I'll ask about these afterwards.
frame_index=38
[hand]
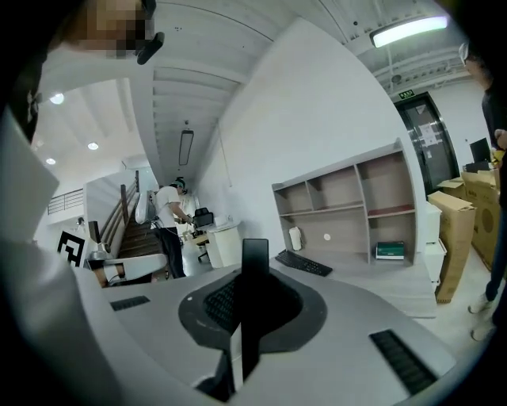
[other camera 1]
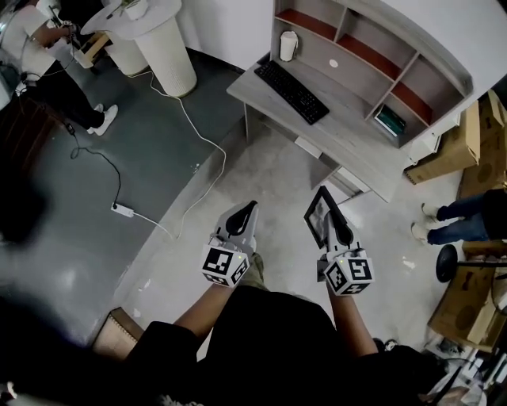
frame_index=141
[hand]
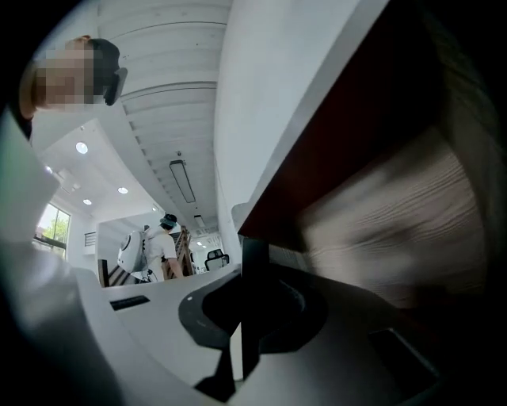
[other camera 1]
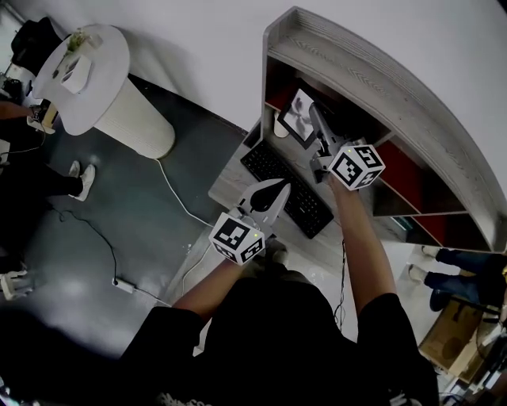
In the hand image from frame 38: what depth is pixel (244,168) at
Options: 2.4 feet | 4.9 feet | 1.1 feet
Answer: 4.9 feet
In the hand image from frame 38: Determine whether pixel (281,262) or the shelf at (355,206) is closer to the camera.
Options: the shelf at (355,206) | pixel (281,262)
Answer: the shelf at (355,206)
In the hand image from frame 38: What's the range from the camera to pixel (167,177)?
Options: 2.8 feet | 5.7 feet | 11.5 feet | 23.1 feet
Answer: 11.5 feet
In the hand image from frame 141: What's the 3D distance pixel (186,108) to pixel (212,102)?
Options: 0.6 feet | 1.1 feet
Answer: 1.1 feet
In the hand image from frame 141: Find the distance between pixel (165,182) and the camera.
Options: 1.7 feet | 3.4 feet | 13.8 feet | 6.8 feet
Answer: 6.8 feet
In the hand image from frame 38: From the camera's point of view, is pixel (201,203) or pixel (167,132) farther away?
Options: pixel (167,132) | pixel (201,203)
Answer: pixel (201,203)
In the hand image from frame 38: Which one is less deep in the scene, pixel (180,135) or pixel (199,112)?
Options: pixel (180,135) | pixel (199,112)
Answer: pixel (199,112)
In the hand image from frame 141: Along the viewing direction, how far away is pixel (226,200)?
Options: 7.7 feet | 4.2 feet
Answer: 4.2 feet
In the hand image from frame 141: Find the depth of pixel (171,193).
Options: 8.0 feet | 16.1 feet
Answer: 8.0 feet
